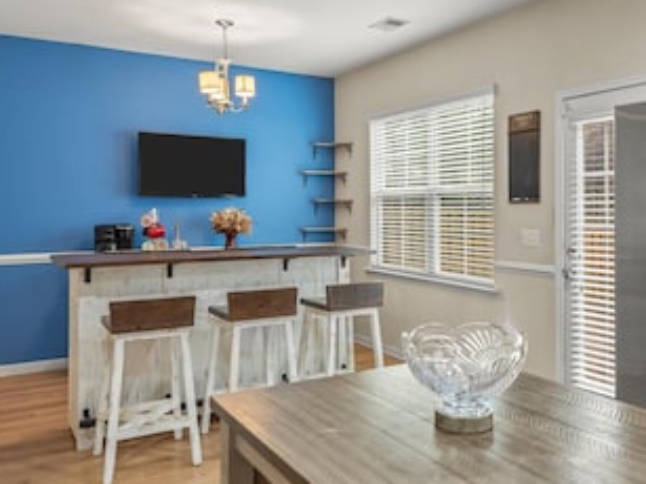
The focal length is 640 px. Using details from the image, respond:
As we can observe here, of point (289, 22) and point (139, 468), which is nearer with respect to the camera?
point (139, 468)

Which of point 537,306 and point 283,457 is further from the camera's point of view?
point 537,306

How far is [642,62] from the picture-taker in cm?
329

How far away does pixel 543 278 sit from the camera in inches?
161

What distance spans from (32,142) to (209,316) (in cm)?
253

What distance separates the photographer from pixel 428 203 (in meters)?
5.41

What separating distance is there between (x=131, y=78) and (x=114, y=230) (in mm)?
1380

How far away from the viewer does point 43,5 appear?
4576 mm

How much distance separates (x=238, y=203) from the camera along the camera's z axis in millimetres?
6398

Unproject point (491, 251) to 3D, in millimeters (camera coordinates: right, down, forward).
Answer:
(1270, 64, 4641)

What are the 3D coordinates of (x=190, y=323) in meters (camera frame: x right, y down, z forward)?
(-0.70, 0.43, 3.58)

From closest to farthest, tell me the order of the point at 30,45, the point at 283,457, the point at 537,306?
the point at 283,457 → the point at 537,306 → the point at 30,45

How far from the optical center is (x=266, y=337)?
4512 millimetres

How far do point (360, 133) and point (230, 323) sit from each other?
304 centimetres

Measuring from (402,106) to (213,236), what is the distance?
2.22 meters

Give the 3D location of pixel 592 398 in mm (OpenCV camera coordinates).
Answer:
(707, 407, 1616)

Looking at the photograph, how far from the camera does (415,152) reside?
552 centimetres

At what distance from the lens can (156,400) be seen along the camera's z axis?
409cm

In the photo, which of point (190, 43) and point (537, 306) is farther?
point (190, 43)

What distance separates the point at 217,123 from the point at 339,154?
1304mm

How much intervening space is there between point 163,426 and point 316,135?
3.81 meters

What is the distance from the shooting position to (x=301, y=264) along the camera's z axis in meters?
4.57

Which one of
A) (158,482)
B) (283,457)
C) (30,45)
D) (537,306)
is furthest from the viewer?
(30,45)
